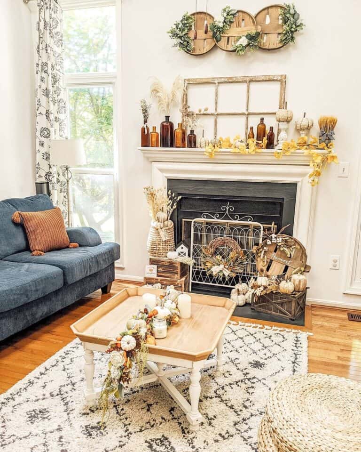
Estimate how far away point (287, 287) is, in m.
3.22
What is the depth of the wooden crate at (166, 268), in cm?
355.5
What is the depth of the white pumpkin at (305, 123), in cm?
326.2
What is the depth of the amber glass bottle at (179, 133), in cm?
361.5
